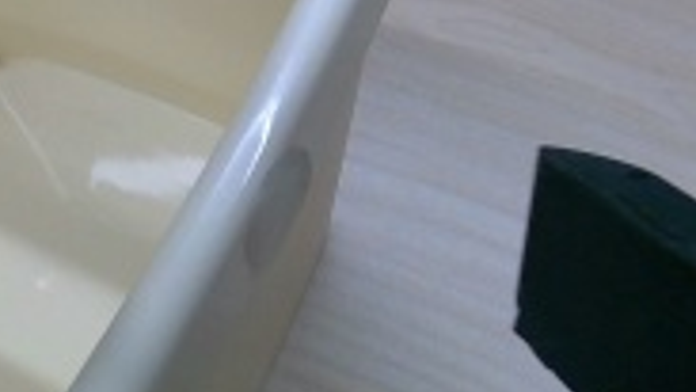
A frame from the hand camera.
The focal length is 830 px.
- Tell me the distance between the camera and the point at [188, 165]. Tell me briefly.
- Looks like 26.8 cm.
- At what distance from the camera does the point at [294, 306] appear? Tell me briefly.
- Roughly 24.4 cm from the viewpoint.
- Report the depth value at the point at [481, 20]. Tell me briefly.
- Maybe 30.6 cm.
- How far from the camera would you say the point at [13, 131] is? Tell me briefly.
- Approximately 26.7 cm.
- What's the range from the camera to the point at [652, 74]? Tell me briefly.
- The depth is 29.9 cm.
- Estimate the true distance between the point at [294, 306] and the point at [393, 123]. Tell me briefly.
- Just about 7.5 cm.
